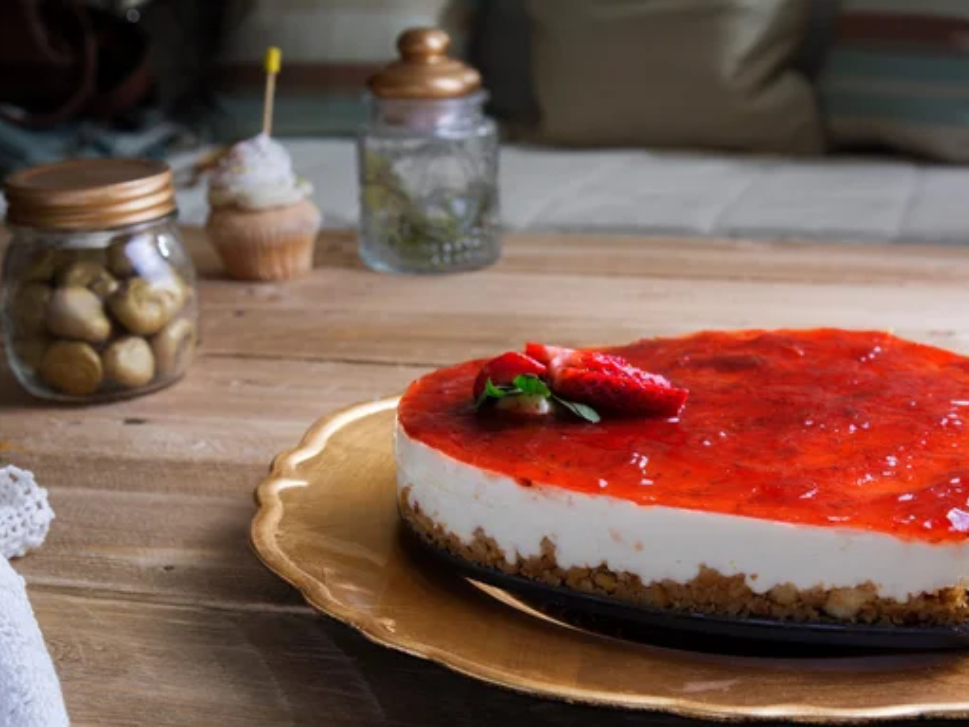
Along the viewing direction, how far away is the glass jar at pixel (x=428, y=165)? 1123 millimetres
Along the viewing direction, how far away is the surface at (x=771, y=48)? 1460 millimetres
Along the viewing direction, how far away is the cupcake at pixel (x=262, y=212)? 1092 millimetres
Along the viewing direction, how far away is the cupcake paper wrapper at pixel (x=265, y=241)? 1096 millimetres
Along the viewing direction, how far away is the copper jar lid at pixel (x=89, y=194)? 893 millimetres
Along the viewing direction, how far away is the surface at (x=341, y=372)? 963 millimetres
